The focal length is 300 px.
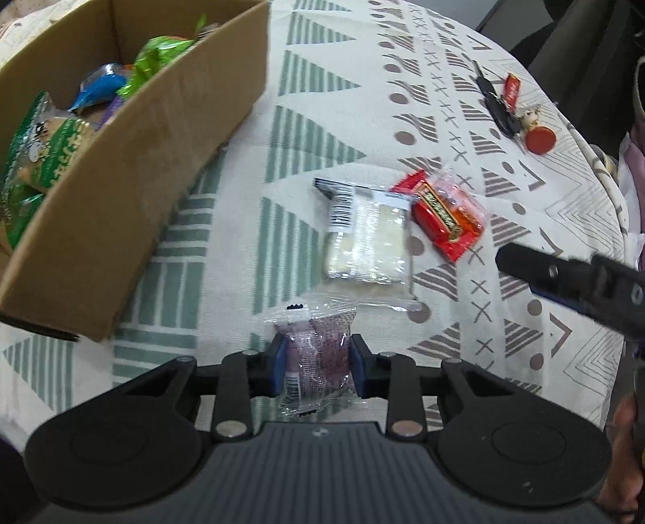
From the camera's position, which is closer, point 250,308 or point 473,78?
point 250,308

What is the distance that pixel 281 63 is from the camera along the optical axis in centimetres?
22.6

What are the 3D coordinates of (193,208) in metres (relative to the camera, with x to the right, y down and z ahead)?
(-0.079, -0.037, 0.175)

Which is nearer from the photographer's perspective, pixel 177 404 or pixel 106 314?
pixel 177 404

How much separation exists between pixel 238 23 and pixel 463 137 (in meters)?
0.23

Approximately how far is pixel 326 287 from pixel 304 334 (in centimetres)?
4.8

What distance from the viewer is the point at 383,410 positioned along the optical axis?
164 mm

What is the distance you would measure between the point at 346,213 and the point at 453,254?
0.09 m

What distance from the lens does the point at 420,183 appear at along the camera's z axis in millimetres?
206

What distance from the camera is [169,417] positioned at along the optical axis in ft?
0.19

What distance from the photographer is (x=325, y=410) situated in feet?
0.52

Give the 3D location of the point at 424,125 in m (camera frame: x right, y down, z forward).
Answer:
(0.096, -0.129, 0.238)

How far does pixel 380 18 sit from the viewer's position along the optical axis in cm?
28.2

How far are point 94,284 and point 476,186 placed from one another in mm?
284

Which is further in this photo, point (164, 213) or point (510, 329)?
point (510, 329)

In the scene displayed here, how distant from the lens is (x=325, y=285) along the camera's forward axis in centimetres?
18.1

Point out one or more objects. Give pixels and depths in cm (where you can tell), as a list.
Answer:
- patterned cloth (403, 61): 26.2 cm
- cardboard box (133, 169): 10.0 cm
- clear-wrapped purple snack (319, 355)

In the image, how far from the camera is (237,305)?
0.543ft
